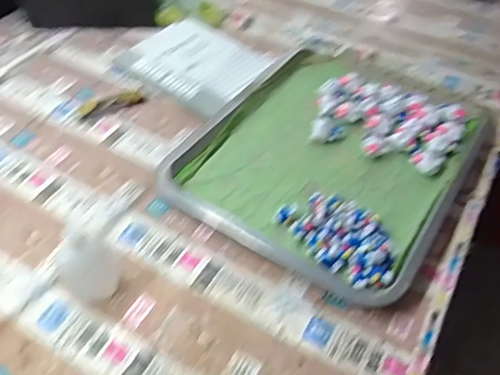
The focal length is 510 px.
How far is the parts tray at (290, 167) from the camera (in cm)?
54.9
